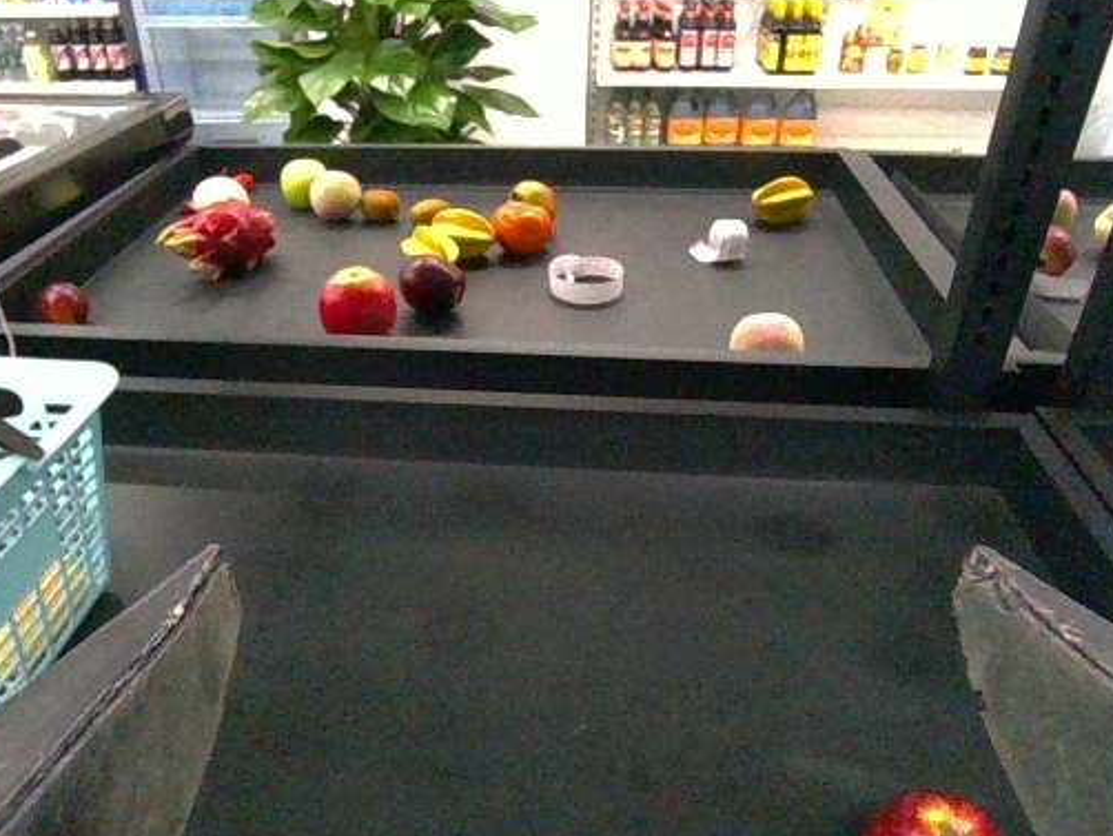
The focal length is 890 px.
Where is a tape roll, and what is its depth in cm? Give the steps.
Location: (579, 280)
Edge pixels: (550, 280), (621, 280)
Apparent size = 621 − 550 = 71 px
Real size ≈ 9.1 cm
Distance = focal length × real size ÷ apparent size = 890 × 9.1 ÷ 71 = 114.1 cm
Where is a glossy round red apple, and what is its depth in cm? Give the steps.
Location: (431, 282)
Edge pixels: (400, 284), (464, 284)
Apparent size = 464 − 400 = 64 px
Real size ≈ 7.9 cm
Distance = focal length × real size ÷ apparent size = 890 × 7.9 ÷ 64 = 109.9 cm
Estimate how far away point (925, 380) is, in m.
0.823
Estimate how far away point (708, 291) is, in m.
1.132
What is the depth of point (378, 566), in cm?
72.0
